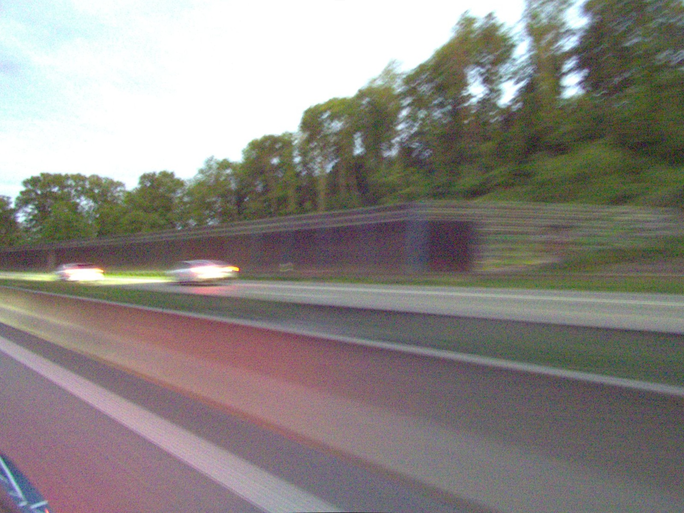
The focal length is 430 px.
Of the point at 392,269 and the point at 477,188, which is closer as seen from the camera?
the point at 392,269

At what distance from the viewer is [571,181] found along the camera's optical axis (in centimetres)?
3784

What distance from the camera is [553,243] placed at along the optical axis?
2640 centimetres

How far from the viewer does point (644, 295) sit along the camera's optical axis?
51.6 ft

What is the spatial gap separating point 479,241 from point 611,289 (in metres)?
8.79

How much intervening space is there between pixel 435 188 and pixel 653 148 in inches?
950

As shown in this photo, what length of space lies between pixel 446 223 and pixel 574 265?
730 centimetres

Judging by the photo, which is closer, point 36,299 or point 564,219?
point 36,299

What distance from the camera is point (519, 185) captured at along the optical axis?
46.9 metres

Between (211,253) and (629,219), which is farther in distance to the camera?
(211,253)

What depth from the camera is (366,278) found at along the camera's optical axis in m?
28.3

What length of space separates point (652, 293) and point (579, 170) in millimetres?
29120

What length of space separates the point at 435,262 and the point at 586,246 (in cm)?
974

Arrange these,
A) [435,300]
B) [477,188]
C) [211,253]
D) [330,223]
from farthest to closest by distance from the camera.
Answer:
[477,188], [211,253], [330,223], [435,300]

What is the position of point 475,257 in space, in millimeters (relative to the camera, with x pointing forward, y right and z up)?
(26057, 8185, -80)

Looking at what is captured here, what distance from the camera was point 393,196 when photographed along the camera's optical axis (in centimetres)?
5690

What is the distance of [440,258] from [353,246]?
20.7 ft

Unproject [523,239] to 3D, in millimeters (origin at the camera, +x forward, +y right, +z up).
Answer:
(26341, 11232, 1014)

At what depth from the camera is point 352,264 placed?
29129 mm

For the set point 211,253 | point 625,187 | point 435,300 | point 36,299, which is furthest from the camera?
point 211,253

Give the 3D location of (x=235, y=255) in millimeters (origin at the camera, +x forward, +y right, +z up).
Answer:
(38445, -9585, 53)

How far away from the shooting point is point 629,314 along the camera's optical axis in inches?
419

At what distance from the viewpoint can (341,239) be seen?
30.0 m
